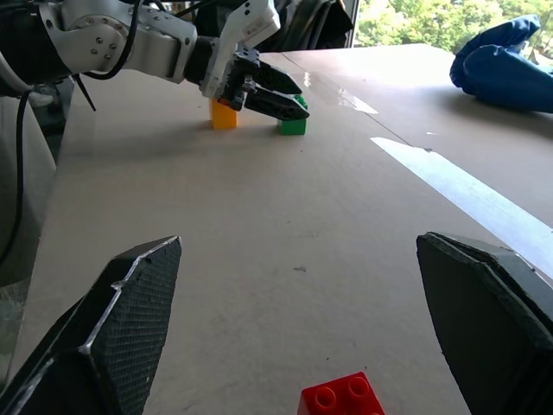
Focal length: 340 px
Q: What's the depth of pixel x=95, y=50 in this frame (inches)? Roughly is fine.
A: 13 in
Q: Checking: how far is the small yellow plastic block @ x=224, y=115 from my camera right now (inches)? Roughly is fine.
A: 16 in
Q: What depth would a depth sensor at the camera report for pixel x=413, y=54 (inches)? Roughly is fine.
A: 29 in
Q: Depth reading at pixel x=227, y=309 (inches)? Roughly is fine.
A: 9 in
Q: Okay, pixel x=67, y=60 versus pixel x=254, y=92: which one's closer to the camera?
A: Pixel x=67, y=60
